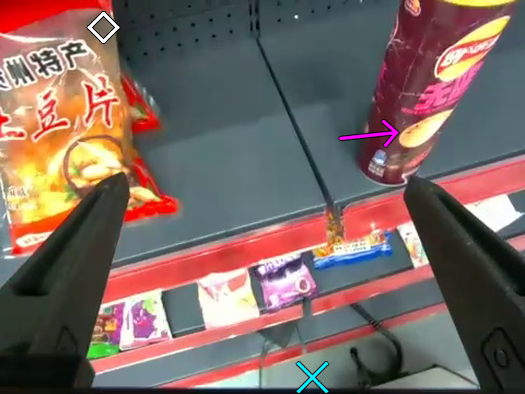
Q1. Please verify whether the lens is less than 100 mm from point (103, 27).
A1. no

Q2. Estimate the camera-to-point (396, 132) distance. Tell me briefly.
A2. It's roughly 317 mm from the lens.

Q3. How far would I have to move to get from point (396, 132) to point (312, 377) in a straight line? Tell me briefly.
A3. Around 985 mm, point to point.

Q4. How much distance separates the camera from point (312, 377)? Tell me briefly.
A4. About 1091 mm.

